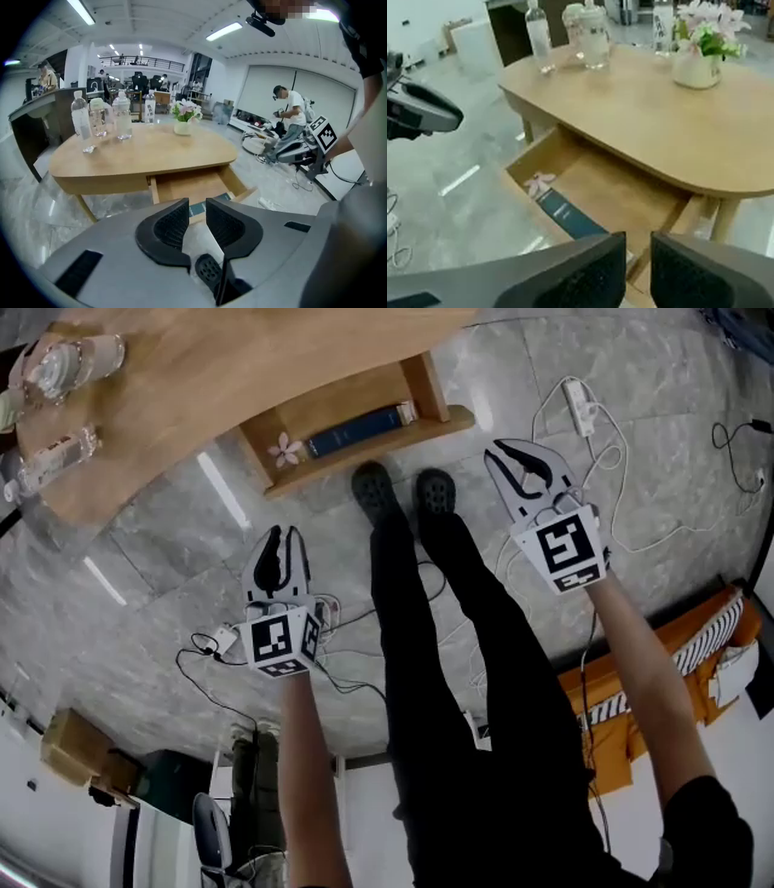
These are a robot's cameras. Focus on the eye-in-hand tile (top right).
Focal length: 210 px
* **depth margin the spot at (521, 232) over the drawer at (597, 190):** 0.375 metres
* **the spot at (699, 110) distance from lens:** 0.354 metres
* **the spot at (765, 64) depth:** 1.406 metres
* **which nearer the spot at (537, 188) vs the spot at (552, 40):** the spot at (537, 188)
